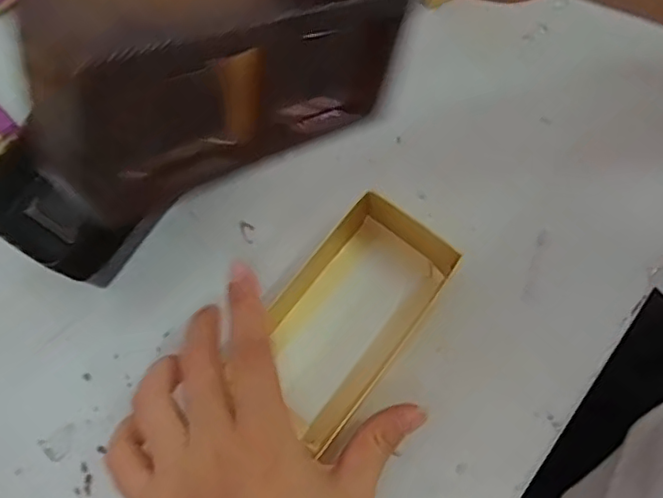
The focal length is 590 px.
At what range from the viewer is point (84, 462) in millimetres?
280

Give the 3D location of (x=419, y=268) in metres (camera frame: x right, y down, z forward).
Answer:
(0.045, 0.010, 0.300)

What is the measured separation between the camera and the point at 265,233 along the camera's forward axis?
1.020 ft

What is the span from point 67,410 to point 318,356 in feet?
0.411

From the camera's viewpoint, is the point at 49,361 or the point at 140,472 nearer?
the point at 140,472

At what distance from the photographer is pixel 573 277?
0.982 ft

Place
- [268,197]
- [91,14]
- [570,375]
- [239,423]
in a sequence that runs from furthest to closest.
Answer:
[268,197] > [570,375] > [239,423] > [91,14]

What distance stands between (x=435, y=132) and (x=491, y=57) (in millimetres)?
55

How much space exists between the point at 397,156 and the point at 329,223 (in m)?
0.054

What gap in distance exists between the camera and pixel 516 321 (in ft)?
0.967

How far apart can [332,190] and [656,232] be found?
17.0 cm

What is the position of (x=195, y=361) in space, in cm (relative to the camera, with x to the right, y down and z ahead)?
(-5.6, 4.7, 24.4)

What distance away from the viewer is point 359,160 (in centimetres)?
32.0

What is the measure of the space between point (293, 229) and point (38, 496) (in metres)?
0.176

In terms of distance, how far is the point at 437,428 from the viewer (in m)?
0.279

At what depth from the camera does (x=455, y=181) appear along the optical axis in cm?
31.7

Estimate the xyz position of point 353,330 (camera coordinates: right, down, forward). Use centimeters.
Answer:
(1.1, 4.1, 29.2)

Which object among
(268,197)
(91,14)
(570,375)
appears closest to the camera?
(91,14)

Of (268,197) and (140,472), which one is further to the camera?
(268,197)

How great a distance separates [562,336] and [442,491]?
9.5 cm

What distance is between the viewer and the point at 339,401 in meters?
0.283

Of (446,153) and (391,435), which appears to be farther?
(446,153)

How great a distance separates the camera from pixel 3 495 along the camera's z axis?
10.78 inches
